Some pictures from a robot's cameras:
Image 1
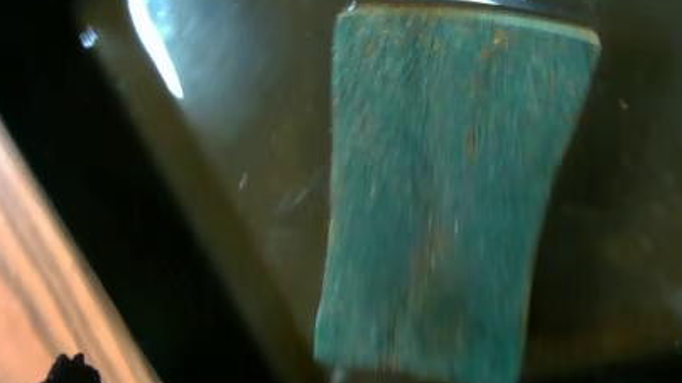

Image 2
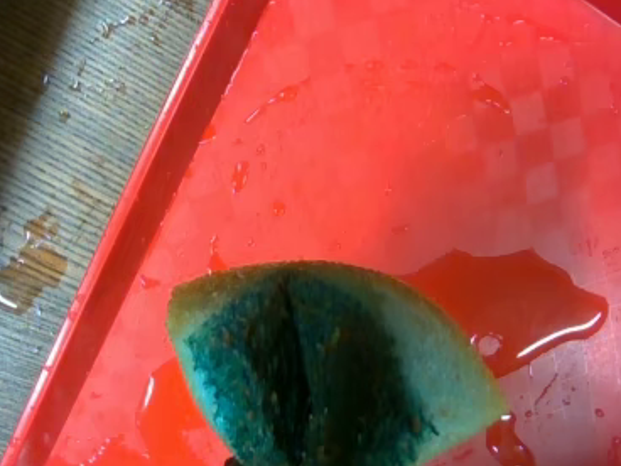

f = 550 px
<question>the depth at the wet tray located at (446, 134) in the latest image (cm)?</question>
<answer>19 cm</answer>
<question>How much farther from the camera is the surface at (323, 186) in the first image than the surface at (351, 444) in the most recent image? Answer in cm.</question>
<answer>11 cm</answer>
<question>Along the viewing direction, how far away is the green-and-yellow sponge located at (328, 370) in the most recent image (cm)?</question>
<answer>7 cm</answer>
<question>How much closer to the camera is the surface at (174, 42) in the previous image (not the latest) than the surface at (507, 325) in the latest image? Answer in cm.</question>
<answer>4 cm</answer>
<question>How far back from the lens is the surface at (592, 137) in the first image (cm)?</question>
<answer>15 cm</answer>
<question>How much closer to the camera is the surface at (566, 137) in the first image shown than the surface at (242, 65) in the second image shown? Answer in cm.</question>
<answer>5 cm</answer>
